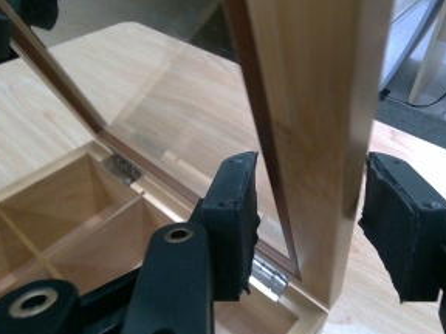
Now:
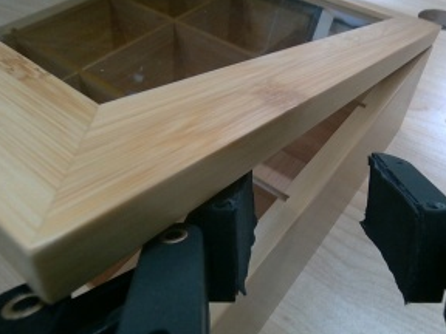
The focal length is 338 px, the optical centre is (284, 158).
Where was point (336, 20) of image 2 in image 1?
hidden
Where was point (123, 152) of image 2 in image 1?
out of view
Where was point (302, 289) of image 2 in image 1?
out of view
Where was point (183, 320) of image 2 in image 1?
on the gripper
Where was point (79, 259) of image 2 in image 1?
on the gripper
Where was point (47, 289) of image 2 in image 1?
on the gripper
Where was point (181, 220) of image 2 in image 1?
on the gripper
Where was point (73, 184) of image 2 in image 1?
out of view
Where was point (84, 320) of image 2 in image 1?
on the gripper
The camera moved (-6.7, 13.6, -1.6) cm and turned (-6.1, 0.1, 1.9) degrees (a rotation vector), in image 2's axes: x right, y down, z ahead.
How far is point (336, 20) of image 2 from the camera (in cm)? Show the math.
Same point in image 1: hidden, so can't triangulate
Depth by eye ≈ 23.4 cm
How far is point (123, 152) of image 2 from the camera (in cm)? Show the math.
Same point in image 1: out of view, so can't triangulate
Depth by eye ≈ 6.5 cm
